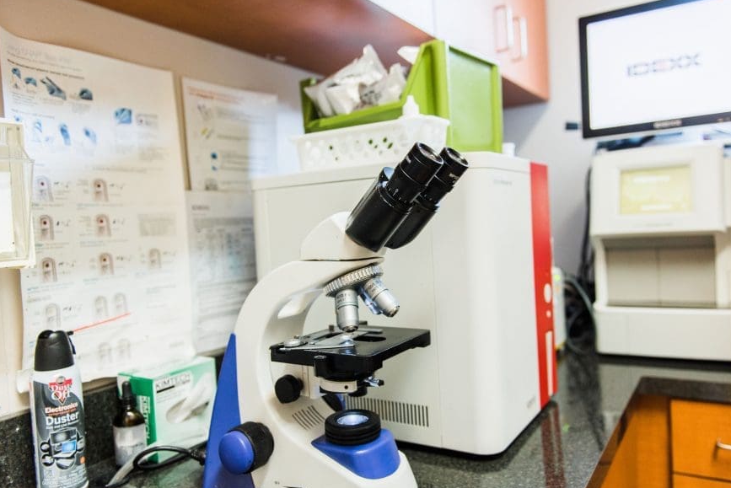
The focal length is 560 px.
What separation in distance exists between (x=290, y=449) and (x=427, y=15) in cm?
84

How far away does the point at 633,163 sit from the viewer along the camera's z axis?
136cm

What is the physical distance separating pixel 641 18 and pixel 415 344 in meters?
1.15

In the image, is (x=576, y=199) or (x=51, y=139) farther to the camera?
(x=576, y=199)

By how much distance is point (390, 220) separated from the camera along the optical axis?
2.21 feet

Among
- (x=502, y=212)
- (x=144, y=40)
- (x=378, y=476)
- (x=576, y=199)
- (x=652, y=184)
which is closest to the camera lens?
(x=378, y=476)

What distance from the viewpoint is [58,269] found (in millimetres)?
912

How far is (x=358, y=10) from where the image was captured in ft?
3.25

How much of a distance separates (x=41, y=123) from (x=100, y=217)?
0.55 feet

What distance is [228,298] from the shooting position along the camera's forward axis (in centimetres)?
118

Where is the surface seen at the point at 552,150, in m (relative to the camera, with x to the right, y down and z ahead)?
(0.64, -0.32, 1.92)

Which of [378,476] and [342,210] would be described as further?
[342,210]

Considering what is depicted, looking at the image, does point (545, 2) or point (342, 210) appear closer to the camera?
point (342, 210)

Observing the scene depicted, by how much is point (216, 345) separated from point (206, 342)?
0.03 m

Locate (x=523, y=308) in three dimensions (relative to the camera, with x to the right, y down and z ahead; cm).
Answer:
(28, 11, 97)

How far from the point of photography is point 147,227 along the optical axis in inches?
40.9

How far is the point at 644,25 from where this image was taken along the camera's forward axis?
4.65ft

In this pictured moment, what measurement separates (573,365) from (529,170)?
2.00 feet

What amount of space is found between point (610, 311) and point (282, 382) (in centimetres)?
96

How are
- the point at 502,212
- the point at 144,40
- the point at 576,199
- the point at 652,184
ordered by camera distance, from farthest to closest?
the point at 576,199 → the point at 652,184 → the point at 144,40 → the point at 502,212

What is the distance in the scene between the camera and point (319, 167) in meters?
1.00

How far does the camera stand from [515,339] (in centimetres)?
93

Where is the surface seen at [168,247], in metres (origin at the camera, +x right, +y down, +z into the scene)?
(-0.37, 0.01, 1.07)
